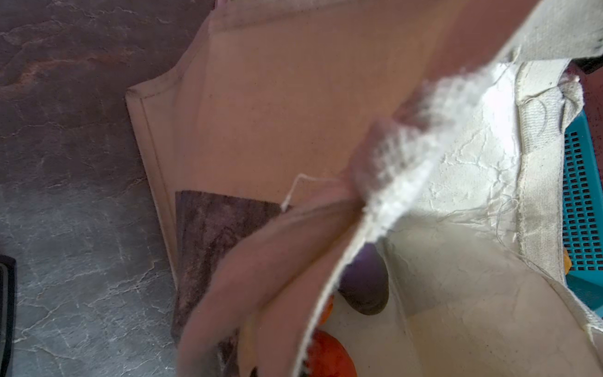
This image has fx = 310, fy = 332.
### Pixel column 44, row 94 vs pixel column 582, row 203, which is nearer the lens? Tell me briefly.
Pixel column 44, row 94 is nearer the lens.

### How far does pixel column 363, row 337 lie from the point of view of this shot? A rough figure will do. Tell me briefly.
312 millimeters, roughly.

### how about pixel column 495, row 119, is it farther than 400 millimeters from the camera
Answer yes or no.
No

